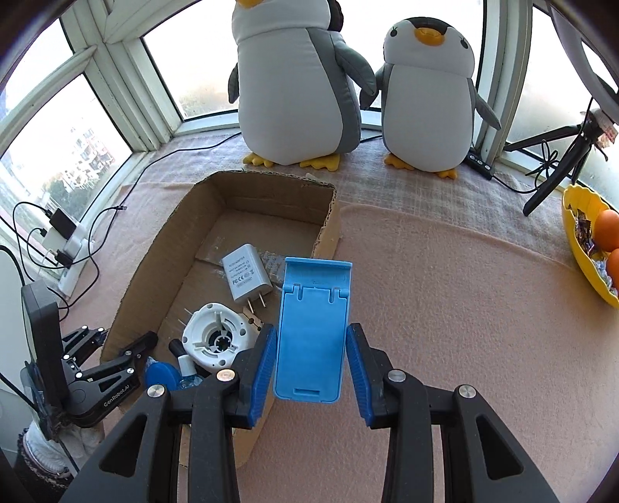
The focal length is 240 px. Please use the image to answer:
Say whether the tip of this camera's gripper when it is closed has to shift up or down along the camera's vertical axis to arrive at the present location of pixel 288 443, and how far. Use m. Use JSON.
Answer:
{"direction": "down", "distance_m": 0.113}

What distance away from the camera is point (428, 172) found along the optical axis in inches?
11.10

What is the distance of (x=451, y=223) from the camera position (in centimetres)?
24.1

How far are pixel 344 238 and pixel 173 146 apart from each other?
1.607ft

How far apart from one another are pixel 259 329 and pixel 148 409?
148 mm

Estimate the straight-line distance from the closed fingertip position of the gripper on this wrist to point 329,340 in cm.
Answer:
1.4

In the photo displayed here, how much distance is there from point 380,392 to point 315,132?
11.44 inches

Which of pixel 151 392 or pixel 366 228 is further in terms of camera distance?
pixel 366 228

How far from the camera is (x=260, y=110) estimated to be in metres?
0.252

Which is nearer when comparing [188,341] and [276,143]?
[188,341]

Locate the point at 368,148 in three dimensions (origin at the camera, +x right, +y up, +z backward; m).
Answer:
(0.088, 0.183, -0.321)

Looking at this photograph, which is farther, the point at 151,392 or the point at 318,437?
the point at 318,437

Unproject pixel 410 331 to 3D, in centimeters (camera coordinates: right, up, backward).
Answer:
(8.9, -5.5, -19.5)

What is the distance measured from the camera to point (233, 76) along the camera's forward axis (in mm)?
254

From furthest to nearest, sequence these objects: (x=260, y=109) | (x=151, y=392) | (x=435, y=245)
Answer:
(x=260, y=109) → (x=435, y=245) → (x=151, y=392)

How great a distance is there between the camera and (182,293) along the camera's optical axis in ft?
0.812

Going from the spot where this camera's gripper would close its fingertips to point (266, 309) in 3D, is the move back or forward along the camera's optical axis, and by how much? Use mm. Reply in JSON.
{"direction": "forward", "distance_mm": 92}

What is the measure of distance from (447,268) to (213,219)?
0.903 ft

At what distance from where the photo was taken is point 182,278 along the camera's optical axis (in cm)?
25.3

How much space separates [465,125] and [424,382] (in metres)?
0.279

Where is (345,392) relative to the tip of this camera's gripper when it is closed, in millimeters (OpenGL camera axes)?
(28, -66, -52)

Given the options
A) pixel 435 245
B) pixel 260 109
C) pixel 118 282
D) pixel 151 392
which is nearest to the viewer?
pixel 151 392

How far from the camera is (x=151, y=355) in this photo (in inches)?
8.48

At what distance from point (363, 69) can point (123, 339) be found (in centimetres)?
40.1

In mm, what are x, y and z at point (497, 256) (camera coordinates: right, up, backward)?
(211, 15, -210)

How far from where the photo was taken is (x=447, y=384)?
0.547 ft

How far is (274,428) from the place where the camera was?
0.568 feet
